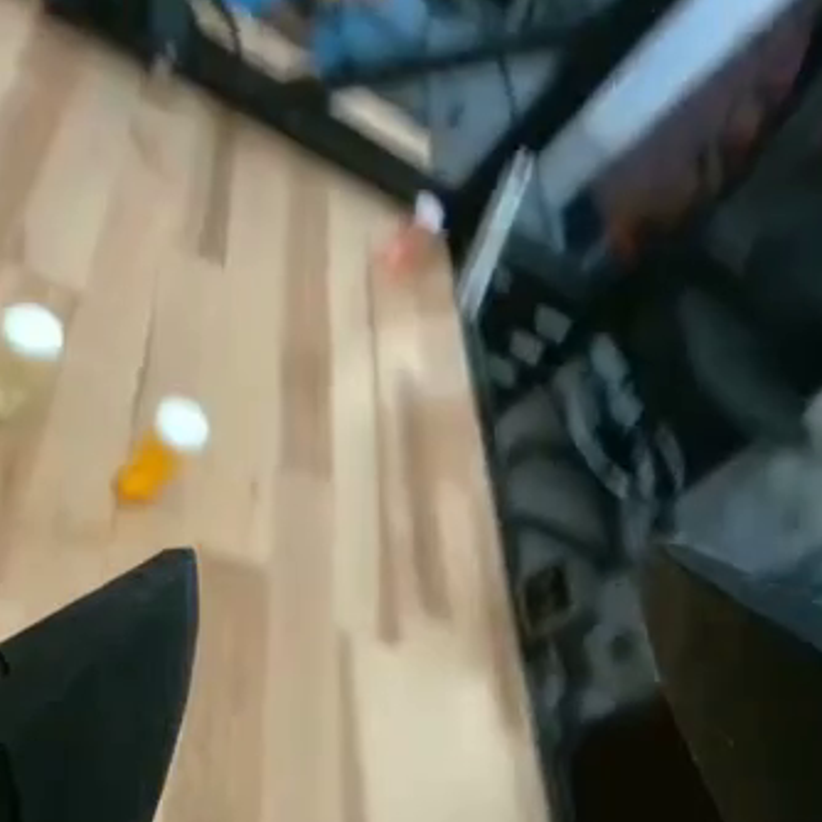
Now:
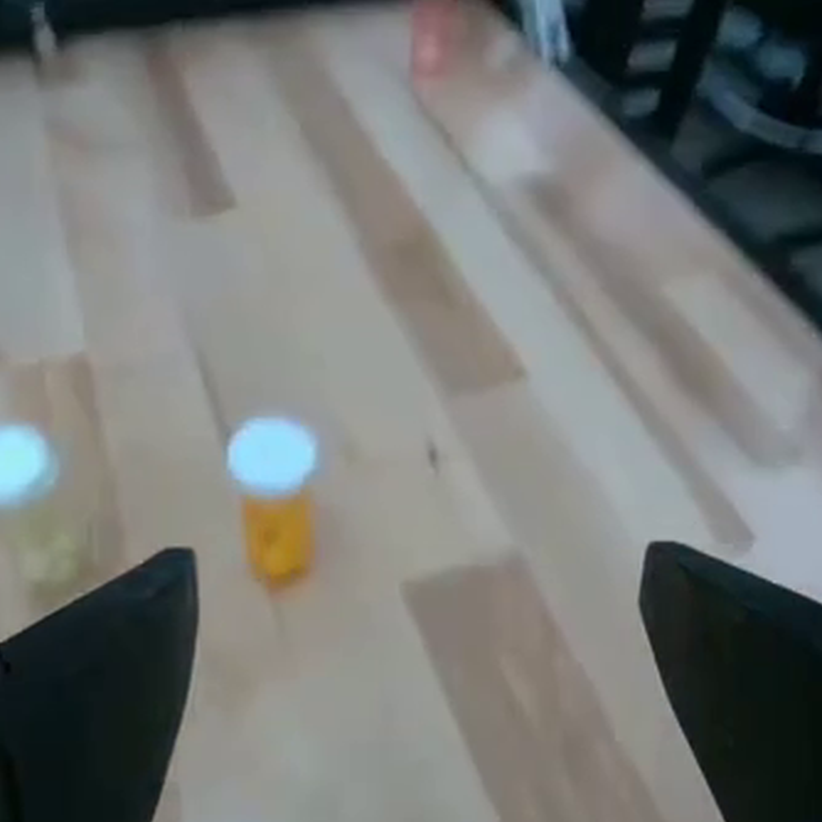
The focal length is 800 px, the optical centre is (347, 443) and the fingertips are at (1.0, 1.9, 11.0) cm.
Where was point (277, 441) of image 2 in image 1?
[190, 418]
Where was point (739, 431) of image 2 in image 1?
[428, 594]
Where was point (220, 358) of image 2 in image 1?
[163, 351]
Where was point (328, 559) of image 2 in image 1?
[163, 505]
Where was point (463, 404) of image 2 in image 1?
[288, 475]
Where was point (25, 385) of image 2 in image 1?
[33, 287]
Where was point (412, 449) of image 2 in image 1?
[243, 476]
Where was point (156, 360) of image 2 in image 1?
[122, 326]
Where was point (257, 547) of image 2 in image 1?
[128, 468]
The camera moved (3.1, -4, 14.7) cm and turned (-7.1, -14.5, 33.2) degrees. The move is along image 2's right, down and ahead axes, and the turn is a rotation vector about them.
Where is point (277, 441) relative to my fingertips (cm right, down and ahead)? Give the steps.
In image 1: (190, 418)
Lens distortion: small
Corrected for the turn = (190, 418) rotated by (7.1, 14.5, -33.2) degrees = (367, 357)
Disparity in x = 367 - 277 = 90 px
Pixels from centre = 367 - 347 = 20 px
Depth = (focal length * move right - pixels from centre * move ahead) / disparity = (800 * 3.1 - 20 * 14.7) / 90 = (2480 - 294) / 90 = 2186 / 90 = 24.3 cm
Right of the camera = (x - centre x) * depth / focal length = (277 - 347) * 24.3 / 800 = -2.1 cm
Down from the camera = (y - centre y) * depth / focal length = (441 - 443) * 24.3 / 800 = -0.1 cm
From the fingertips = (right, down, depth) - fingertips = (-2.1, -0.1, 24.3) - (1.0, 1.9, 11.0) = (-3.1, -2.0, 13.3) cm
If I closed now, would that point be between the fingertips? no
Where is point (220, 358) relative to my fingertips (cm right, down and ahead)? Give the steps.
In image 1: (163, 351)
Lens distortion: small
Corrected for the turn = (163, 351) rotated by (7.1, 14.5, -33.2) degrees = (309, 317)
Disparity in x = 309 - 220 = 89 px
Pixels from centre = 309 - 347 = -38 px
Depth = (focal length * move right - pixels from centre * move ahead) / disparity = (800 * 3.1 - (-38) * 14.7) / 89 = (2480 - (-558.6)) / 89 = 3038.6 / 89 = 34.1 cm
Right of the camera = (x - centre x) * depth / focal length = (220 - 347) * 34.1 / 800 = -5.4 cm
Down from the camera = (y - centre y) * depth / focal length = (358 - 443) * 34.1 / 800 = -3.6 cm
From the fingertips = (right, down, depth) - fingertips = (-5.4, -3.6, 34.1) - (1.0, 1.9, 11.0) = (-6.4, -5.5, 23.1) cm
If I closed now, would that point be between the fingertips? no
